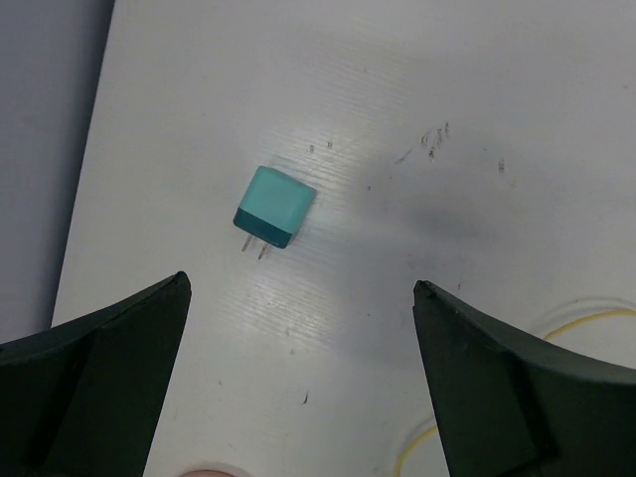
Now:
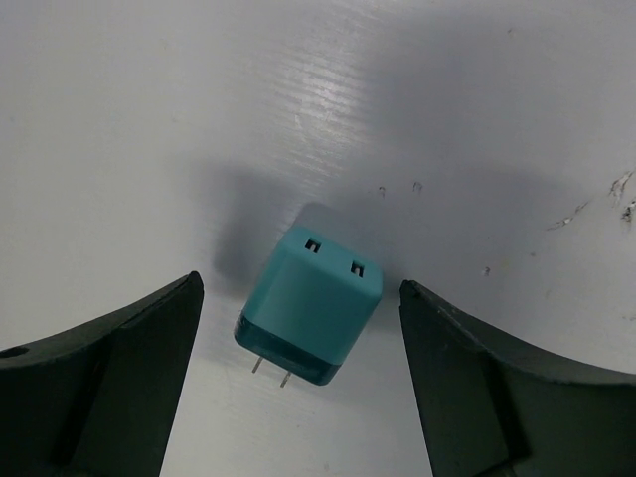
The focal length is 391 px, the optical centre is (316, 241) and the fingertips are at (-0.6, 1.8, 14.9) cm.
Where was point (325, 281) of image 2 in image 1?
[281, 185]
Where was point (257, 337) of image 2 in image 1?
[247, 218]
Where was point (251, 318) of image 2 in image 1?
[244, 208]
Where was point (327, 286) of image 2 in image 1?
[283, 187]
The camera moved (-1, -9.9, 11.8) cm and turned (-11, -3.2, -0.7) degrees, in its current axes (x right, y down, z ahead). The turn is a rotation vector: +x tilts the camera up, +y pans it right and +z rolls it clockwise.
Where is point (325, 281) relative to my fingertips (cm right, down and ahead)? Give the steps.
Same point in image 1: (281, 185)
Lens distortion: small
Without the rotation = (281, 185) rotated by (11, 3.2, 0.7) degrees = (303, 105)
Shift in y = 105 − 281 = -176 px
Pixels from centre = 105 − 241 = -136 px
Depth = (focal length × move down − pixels from centre × move ahead) / shift = (391 × (-9.9) − (-136) × 11.8) / (-176) = (-3870.9 − (-1604.8)) / (-176) = -2266.1 / (-176) = 12.9 cm
Right of the camera = (x − centre x) × depth / focal length = (325 − 316) × 12.9 / 391 = 0.3 cm
Down from the camera = (y − centre y) × depth / focal length = (281 − 241) × 12.9 / 391 = 1.3 cm
Offset = (right, down, depth) − fingertips = (0.3, 1.3, 12.9) − (-0.6, 1.8, 14.9) = (0.9, -0.5, -2.0) cm
Is that point where the fingertips would close? no
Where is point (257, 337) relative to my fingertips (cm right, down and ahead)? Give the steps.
Same point in image 1: (247, 218)
Lens distortion: small
Without the rotation = (247, 218) rotated by (11, 3.2, 0.7) degrees = (268, 141)
Shift in y = 141 − 337 = -196 px
Pixels from centre = 141 − 241 = -100 px
Depth = (focal length × move down − pixels from centre × move ahead) / shift = (391 × (-9.9) − (-100) × 11.8) / (-196) = (-3870.9 − (-1180)) / (-196) = -2690.9 / (-196) = 13.7 cm
Right of the camera = (x − centre x) × depth / focal length = (257 − 316) × 13.7 / 391 = -2.1 cm
Down from the camera = (y − centre y) × depth / focal length = (337 − 241) × 13.7 / 391 = 3.4 cm
Offset = (right, down, depth) − fingertips = (-2.1, 3.4, 13.7) − (-0.6, 1.8, 14.9) = (-1.5, 1.6, -1.2) cm
Is that point where the fingertips would close? yes
